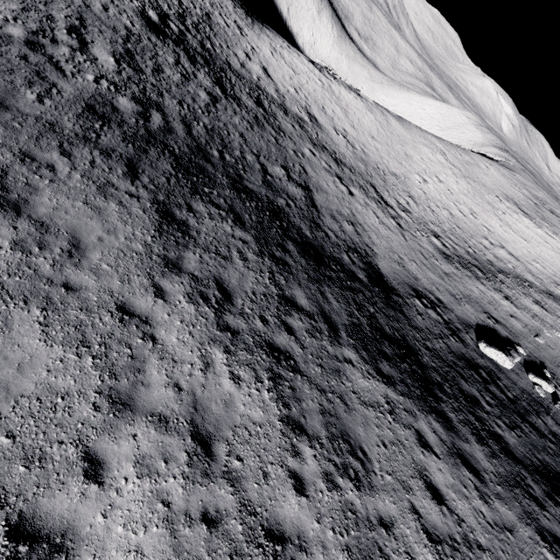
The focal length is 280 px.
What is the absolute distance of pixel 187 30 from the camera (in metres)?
21.3

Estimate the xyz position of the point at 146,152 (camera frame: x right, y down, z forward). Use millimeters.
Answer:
(-5376, -5129, 11281)

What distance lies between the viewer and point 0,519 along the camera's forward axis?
13.8ft

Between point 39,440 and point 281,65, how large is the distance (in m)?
35.6

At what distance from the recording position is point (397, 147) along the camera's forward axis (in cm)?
3356

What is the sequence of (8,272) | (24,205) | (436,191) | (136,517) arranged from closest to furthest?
1. (136,517)
2. (8,272)
3. (24,205)
4. (436,191)

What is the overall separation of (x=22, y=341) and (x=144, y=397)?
263 centimetres

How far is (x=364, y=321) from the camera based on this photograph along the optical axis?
11.5 meters

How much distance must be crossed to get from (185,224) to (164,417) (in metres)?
6.42

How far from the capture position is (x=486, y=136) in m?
76.6

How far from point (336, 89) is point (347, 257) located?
29523mm

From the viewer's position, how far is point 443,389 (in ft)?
35.1

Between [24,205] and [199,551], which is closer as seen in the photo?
[199,551]

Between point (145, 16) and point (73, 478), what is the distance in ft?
84.5

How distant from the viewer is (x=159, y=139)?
483 inches

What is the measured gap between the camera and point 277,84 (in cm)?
2653

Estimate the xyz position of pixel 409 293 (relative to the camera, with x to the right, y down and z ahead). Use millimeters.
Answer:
(6936, 729, 15047)

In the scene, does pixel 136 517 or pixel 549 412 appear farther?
pixel 549 412

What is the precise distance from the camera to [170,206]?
1016 cm

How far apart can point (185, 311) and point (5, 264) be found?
405 centimetres

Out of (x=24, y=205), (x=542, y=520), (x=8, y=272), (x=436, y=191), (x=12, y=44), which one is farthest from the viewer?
(x=436, y=191)

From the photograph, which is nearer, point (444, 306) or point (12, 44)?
point (12, 44)

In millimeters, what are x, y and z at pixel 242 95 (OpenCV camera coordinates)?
(-2802, -13876, 21094)
